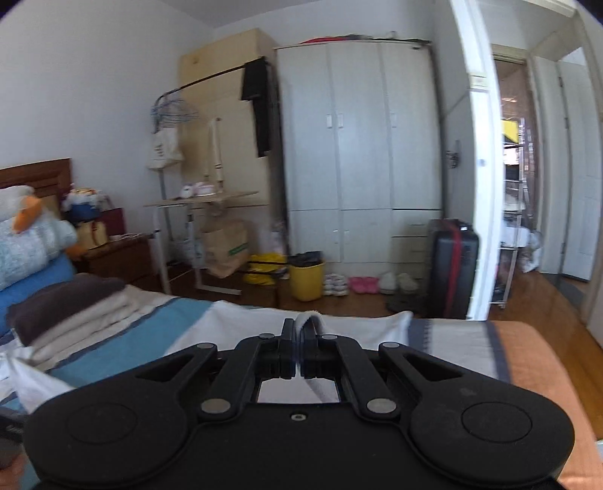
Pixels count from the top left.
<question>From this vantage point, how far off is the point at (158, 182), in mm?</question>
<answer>1909</answer>
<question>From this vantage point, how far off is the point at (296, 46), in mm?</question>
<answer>1525</answer>
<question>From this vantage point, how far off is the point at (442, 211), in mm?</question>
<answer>1708</answer>
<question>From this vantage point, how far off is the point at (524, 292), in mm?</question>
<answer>1517</answer>
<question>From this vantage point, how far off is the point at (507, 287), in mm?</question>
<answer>1303</answer>
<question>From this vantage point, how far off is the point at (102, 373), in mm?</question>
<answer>451</answer>
